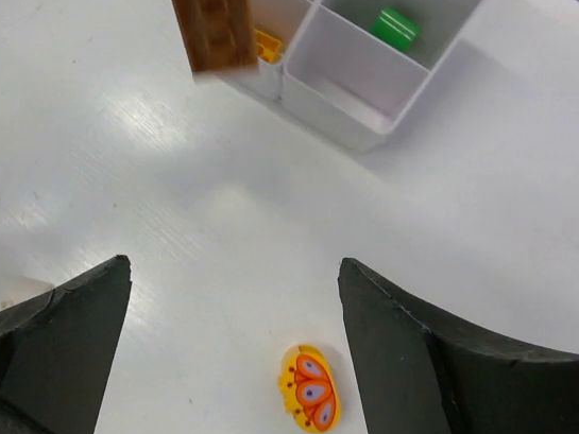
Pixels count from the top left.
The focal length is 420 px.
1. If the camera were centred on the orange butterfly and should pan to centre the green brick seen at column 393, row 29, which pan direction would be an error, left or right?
Left.
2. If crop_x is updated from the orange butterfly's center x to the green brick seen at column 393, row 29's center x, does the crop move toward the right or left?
Right.
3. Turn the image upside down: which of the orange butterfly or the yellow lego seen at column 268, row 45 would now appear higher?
The orange butterfly.
